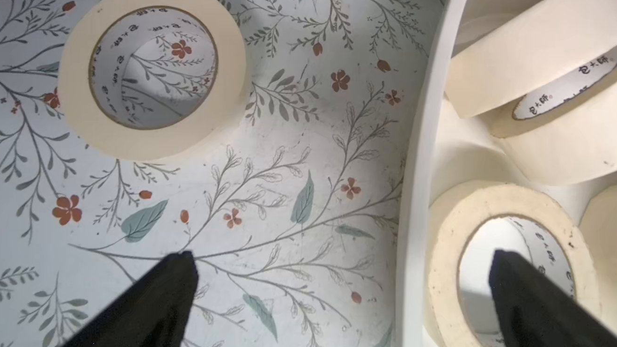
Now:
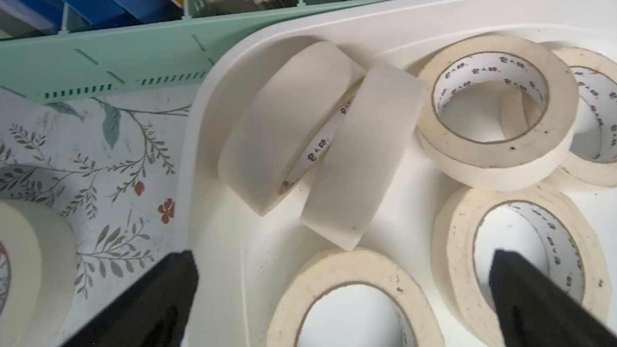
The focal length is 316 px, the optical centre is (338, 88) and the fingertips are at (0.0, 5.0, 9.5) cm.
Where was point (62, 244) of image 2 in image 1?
[250, 66]
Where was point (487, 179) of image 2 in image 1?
out of view
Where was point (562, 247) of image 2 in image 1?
out of view
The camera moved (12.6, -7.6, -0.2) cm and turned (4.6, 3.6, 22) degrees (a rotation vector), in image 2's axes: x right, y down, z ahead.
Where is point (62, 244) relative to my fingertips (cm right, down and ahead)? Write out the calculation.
Same point in image 1: (250, 66)
Lens distortion: small
Without the rotation = (250, 66) rotated by (-4.6, -3.6, -22) degrees = (231, 130)
Parallax in x = 231 − 62 = 169 px
Pixels from centre = 231 − 338 = -107 px
Depth = (focal length × move right − pixels from centre × move ahead) / parallax = (316 × 12.6 − (-107) × (-0.2)) / 169 = (3981.6 − 21.4) / 169 = 3960.2 / 169 = 23.4 cm
Right of the camera ≈ -20.6 cm
Down from the camera ≈ 10.8 cm
Offset = (right, down, depth) − fingertips = (-20.6, 10.8, 23.4) − (0.0, 5.0, 9.5) = (-20.6, 5.8, 13.9) cm
Between the fingers? no
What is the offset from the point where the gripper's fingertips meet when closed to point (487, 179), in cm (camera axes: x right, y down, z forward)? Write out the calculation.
Same point in image 1: out of view, so can't triangulate
Depth by eye ≈ 21.5 cm
Right of the camera ≈ 10.2 cm
Down from the camera ≈ 5.8 cm
Offset = (right, down, depth) − fingertips = (10.2, 5.8, 21.5) − (0.0, 5.0, 9.5) = (10.2, 0.8, 12.0) cm
Between the fingers? no
